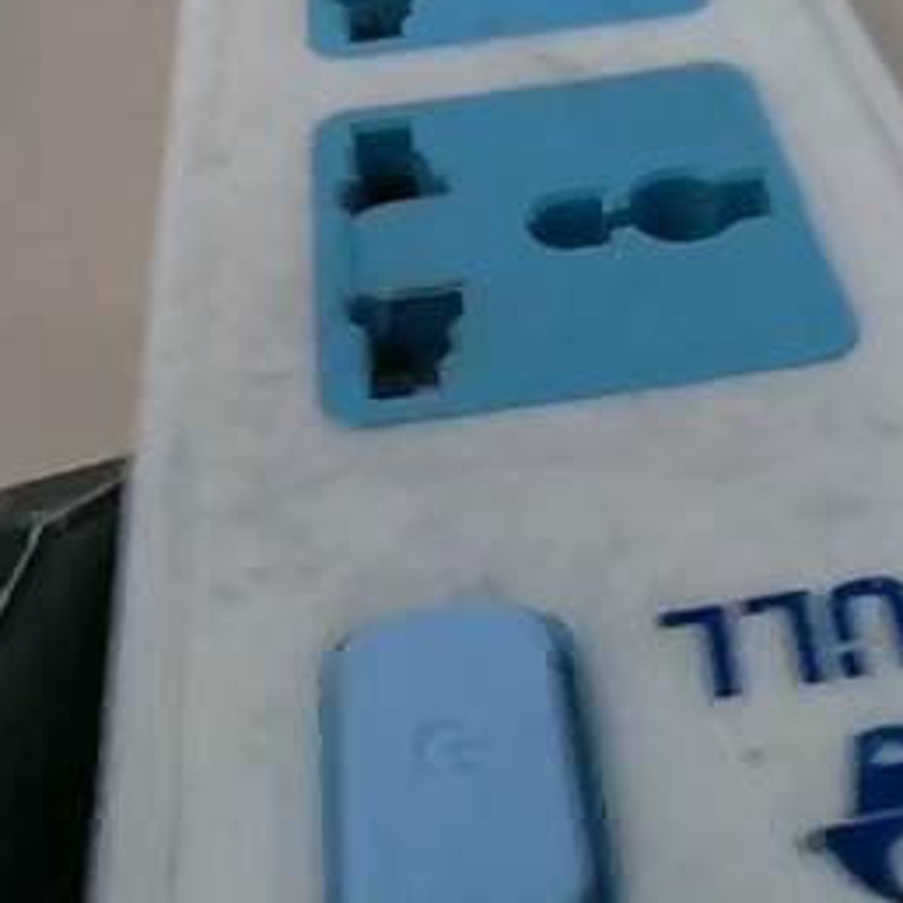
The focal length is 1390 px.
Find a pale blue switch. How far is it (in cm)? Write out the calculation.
Location: (463, 859)
Endpoints: (329, 804), (587, 791)
Size in the image = √((587 − 329)² + (804 − 791)²) = 258 px
Physical size ≈ 1.2 cm
Depth = focal length × physical size / size in the image = 1390 × 1.2 / 258 = 6.5 cm
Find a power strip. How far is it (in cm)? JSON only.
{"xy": [673, 677], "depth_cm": 6.9}
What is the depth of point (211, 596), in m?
0.072
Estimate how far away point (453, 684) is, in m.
0.067
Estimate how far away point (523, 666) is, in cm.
6.7
